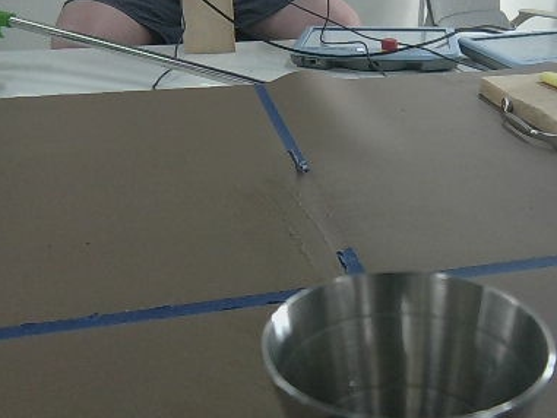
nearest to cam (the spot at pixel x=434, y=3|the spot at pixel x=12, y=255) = The spot at pixel x=12, y=255.
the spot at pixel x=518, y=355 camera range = 17.6 cm.
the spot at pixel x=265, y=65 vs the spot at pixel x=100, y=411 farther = The spot at pixel x=265, y=65.
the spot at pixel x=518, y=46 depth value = 118.1 cm.
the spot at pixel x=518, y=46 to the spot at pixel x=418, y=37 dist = 18.2 cm.
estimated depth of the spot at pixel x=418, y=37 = 124.4 cm.
